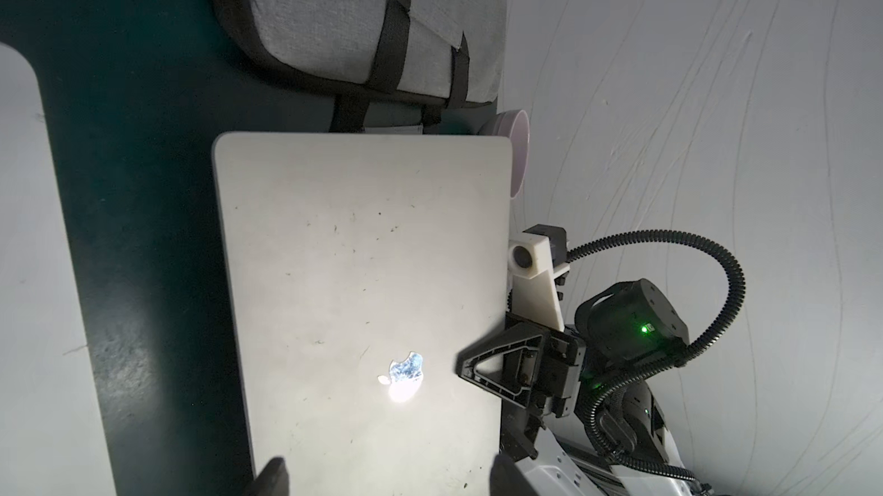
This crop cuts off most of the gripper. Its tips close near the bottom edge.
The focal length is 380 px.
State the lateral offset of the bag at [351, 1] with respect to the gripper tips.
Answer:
Left: 0.025 m
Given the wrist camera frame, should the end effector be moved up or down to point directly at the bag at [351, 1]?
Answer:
Up
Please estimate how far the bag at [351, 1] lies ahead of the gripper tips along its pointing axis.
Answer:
0.232 m
